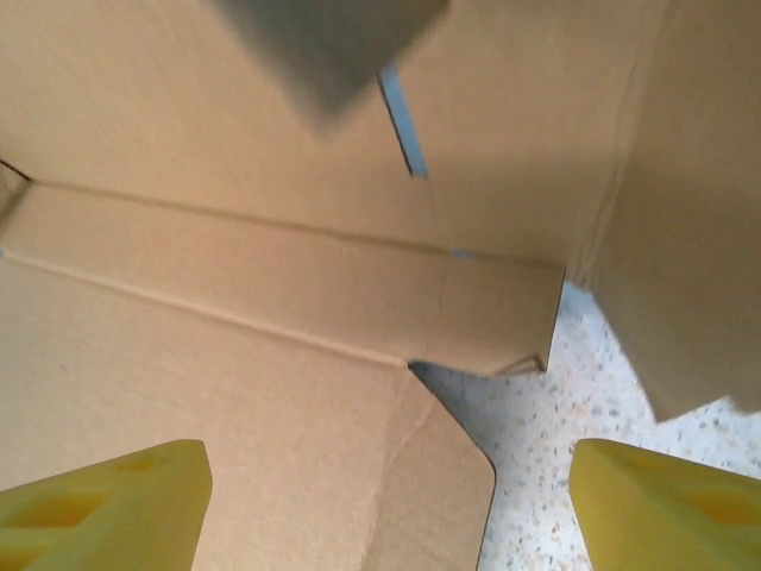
What is the lateral distance, with direction, from the gripper tips to the box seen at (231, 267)?
A) left by 81 mm B) right by 81 mm
A)
How much further along its pointing direction must the tool tip go to reach the level of the box?
A) 56 mm B) 258 mm C) 154 mm D) 93 mm
C)
